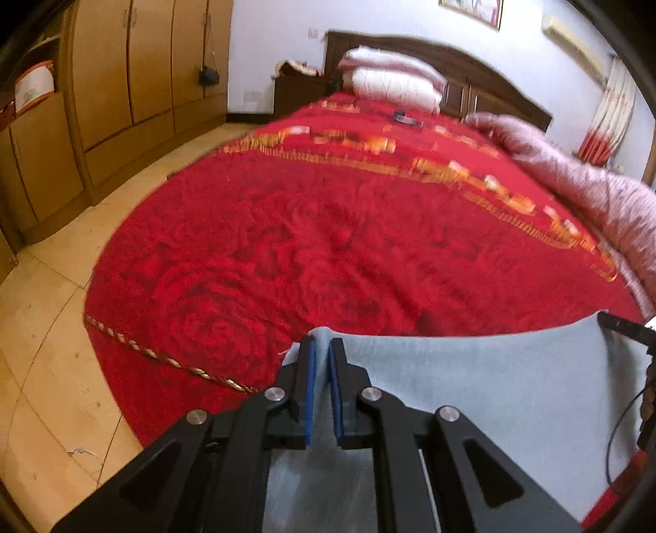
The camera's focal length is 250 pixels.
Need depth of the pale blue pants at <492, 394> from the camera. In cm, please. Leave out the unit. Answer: 10.7
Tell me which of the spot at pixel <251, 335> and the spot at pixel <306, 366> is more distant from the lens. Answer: spot at pixel <251, 335>
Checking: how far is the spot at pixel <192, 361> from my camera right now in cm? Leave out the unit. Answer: 11.8
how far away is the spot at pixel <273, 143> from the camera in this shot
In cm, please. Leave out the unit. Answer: 34.3
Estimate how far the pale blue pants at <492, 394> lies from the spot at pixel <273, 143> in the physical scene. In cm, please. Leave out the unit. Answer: 40.1
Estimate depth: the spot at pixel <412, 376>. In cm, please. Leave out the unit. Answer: 11.5
